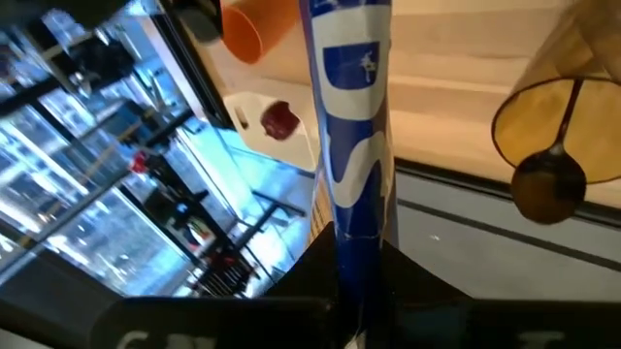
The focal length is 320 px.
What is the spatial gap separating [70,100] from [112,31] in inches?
29.21

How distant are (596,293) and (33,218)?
4290 mm

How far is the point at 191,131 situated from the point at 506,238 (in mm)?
2901

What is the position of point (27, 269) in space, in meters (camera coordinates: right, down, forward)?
(-2.606, 0.841, 2.834)

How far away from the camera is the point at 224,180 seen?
3717 mm

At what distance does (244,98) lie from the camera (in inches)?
24.53

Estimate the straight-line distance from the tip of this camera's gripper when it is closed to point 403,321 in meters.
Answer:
0.056

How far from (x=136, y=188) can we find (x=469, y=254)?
3.294 meters

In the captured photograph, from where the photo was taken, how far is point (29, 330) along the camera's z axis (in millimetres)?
2562

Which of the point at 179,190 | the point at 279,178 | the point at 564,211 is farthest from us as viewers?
the point at 279,178

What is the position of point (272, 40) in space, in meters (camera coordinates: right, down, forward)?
(-0.055, -0.184, 0.419)

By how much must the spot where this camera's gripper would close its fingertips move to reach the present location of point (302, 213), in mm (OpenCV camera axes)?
(-119, 332, 2970)

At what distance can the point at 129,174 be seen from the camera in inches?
131.70

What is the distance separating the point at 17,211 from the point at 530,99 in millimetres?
3833

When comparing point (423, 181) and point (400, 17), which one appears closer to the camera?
point (400, 17)

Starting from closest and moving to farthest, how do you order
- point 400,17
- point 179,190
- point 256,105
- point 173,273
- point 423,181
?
point 400,17, point 423,181, point 256,105, point 179,190, point 173,273

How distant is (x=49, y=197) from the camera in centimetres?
294.0

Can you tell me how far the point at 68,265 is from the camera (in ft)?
9.998

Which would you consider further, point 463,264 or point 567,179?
point 463,264

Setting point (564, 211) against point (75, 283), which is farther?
point (75, 283)

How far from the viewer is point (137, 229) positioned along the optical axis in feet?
11.649

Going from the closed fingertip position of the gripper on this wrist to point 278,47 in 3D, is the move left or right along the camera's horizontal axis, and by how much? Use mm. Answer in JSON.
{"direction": "left", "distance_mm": 69}

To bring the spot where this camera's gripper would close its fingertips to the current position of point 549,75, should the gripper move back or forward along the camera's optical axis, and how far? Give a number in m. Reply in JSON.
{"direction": "forward", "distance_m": 0.086}

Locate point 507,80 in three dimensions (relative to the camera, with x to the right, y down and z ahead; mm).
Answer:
(224, -112, 358)

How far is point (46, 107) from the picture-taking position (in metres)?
2.742

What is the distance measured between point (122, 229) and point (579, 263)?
3.935 meters

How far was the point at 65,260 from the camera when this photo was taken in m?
3.022
